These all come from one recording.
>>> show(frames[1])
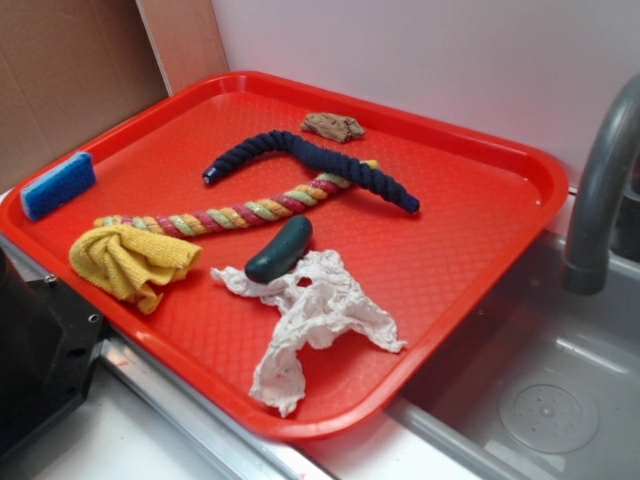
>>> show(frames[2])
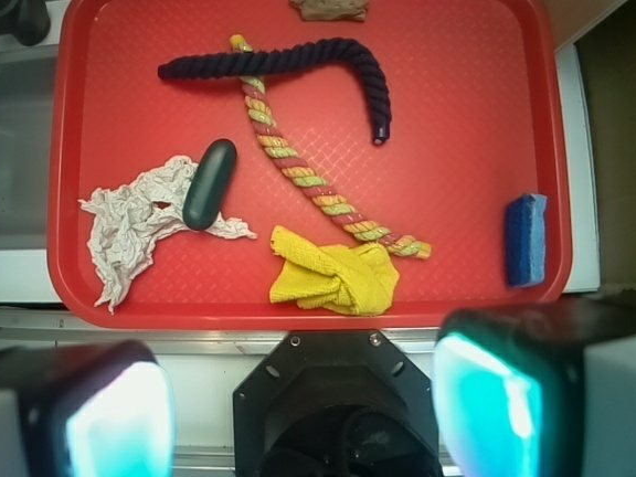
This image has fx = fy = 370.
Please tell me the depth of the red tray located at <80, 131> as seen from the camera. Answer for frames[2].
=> Roughly 11in
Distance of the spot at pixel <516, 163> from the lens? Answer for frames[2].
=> Roughly 11in
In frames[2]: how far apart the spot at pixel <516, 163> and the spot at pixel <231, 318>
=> Roughly 10in
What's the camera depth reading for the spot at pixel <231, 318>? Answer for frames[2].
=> Roughly 10in
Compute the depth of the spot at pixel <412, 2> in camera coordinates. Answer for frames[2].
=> Roughly 12in
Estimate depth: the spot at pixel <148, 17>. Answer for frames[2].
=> Roughly 11in
